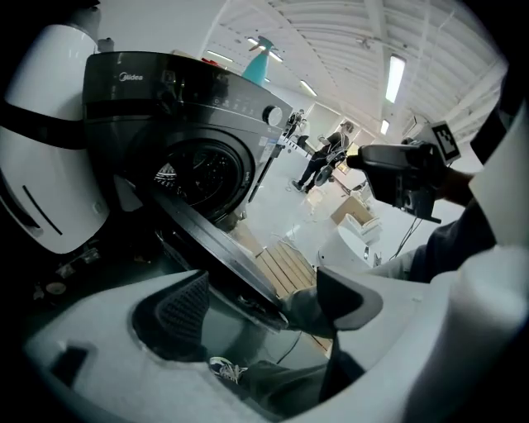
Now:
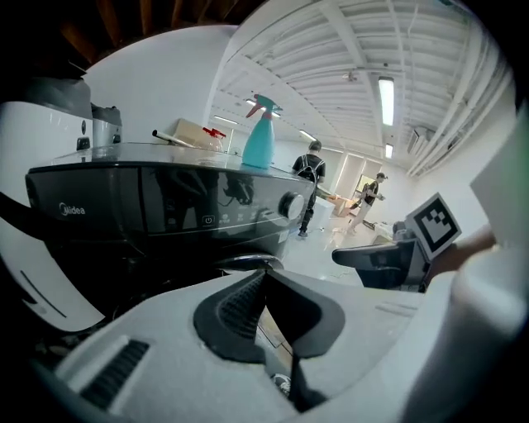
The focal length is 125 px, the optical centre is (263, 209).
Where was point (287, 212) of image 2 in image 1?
[267, 119]
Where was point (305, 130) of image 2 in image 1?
[306, 81]
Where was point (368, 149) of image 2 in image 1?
[365, 119]
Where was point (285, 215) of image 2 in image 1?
[266, 121]
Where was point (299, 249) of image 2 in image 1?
[277, 194]
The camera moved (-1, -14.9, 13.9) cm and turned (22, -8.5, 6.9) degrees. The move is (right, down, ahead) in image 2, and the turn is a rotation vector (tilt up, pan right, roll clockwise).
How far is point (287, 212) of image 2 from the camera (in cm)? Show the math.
Same point in image 1: (267, 119)
Lens distortion: too large to triangulate
Depth: about 28.1 cm
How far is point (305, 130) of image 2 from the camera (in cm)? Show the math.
Same point in image 1: (306, 81)
Lens distortion: too large to triangulate
Depth: about 456.2 cm
